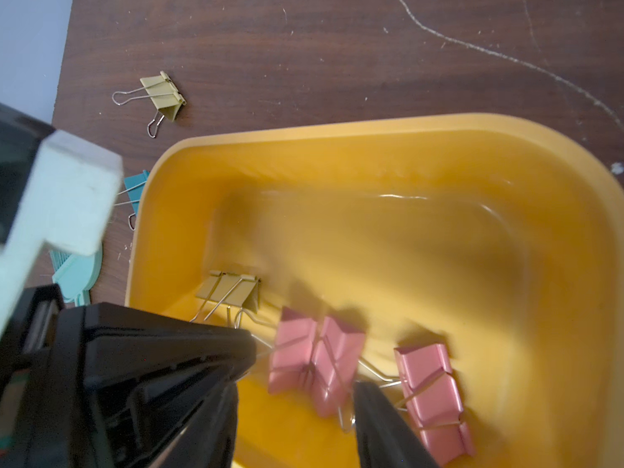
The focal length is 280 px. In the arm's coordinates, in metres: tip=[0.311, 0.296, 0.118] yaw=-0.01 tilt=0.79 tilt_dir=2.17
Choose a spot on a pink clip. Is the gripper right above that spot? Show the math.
Pink clip: pixel (338, 348)
Where the gripper would land: (356, 351)
Gap right in the picture ≈ -0.009 m
Gap up in the picture ≈ 0.002 m
Picture right, in the arm's axes = (cos(yaw), sin(yaw)) = (cos(-0.01), sin(-0.01)) = (1.000, -0.010)
Picture up, in the arm's axes = (-sin(yaw), cos(yaw)) = (0.010, 1.000)
Move = gap right × picture right + gap up × picture up = -0.009 × (1.000, -0.010) + 0.002 × (0.010, 1.000) = (-0.009, 0.002) m
Goal = tip + move = (0.311, 0.296) + (-0.009, 0.002) = (0.302, 0.298) m
Length of the move = √((-0.009)² + 0.002²) = 0.009 m
Lined up (within 0.02 m)? 0.009 < 0.02, so yes
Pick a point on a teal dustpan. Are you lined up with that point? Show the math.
Teal dustpan: pixel (79, 280)
Where the gripper would land: (356, 351)
Gap right in the picture ≈ -0.362 m
Gap up in the picture ≈ 0.041 m
Picture right, in the arm's axes = (cos(yaw), sin(yaw)) = (cos(-0.01), sin(-0.01)) = (1.000, -0.010)
Picture up, in the arm's axes = (-sin(yaw), cos(yaw)) = (0.010, 1.000)
Move = gap right × picture right + gap up × picture up = -0.362 × (1.000, -0.010) + 0.041 × (0.010, 1.000) = (-0.362, 0.045) m
Goal = tip + move = (0.311, 0.296) + (-0.362, 0.045) = (-0.051, 0.341) m
Length of the move = √((-0.362)² + 0.045²) = 0.365 m
Lined up (within 0.02 m)? 0.365 ≥ 0.02, so no
